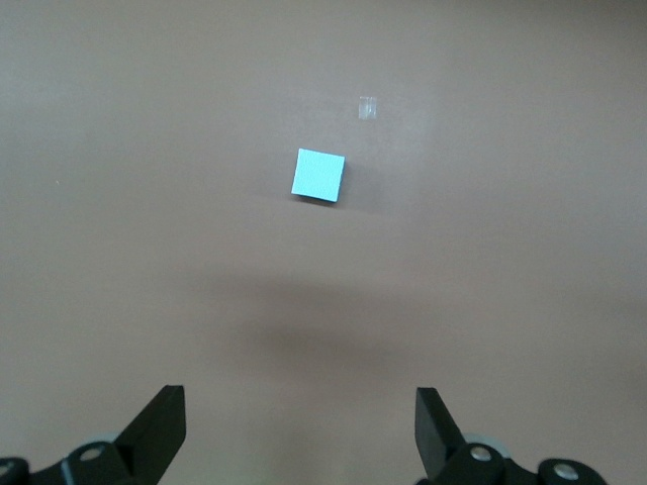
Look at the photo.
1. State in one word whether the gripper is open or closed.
Open
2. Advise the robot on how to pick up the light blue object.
Center the open fingers over it and close them gently on two opposite sides.
3. What is the depth value of the spot at pixel (334, 37) in centimetres?
roughly 54.4 centimeters
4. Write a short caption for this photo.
Light blue square below gripper fingers
5. What's the depth to the blue block near (318, 177) in centimetres?
roughly 53.4 centimeters
